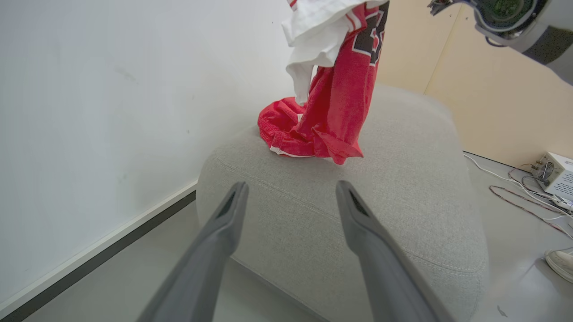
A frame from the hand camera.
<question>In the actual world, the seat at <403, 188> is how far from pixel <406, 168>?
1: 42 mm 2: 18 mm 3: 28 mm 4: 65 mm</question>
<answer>4: 65 mm</answer>
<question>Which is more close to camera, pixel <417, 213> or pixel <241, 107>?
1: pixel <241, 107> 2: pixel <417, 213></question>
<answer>2: pixel <417, 213></answer>
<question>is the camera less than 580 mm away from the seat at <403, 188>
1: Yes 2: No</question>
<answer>1: Yes</answer>
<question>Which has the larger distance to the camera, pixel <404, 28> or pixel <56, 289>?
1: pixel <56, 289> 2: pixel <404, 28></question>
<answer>2: pixel <404, 28></answer>
